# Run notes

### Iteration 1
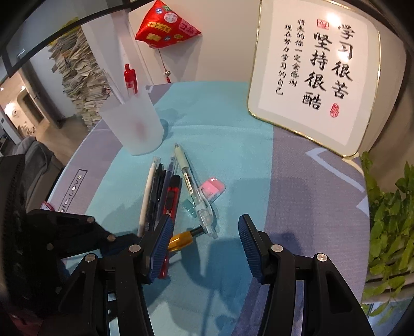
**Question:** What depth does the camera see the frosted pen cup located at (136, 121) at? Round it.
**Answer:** 19 cm


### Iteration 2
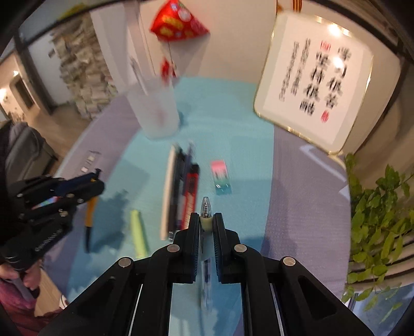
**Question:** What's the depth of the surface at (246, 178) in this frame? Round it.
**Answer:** 22 cm

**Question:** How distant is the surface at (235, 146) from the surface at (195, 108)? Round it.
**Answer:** 13 cm

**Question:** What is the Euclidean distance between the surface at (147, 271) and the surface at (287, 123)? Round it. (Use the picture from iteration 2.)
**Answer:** 30 cm

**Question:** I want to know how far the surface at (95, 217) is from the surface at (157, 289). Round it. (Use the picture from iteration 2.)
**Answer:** 21 cm

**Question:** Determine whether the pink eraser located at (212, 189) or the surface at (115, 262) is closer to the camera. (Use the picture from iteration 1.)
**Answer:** the surface at (115, 262)

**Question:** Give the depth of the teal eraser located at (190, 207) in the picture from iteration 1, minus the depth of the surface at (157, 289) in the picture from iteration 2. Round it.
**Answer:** 13 cm

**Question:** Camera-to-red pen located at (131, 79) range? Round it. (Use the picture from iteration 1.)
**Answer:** 14 cm

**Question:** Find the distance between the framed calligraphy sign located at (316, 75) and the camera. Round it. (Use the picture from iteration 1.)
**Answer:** 14 cm

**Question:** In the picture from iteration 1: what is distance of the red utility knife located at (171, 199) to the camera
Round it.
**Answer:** 18 cm

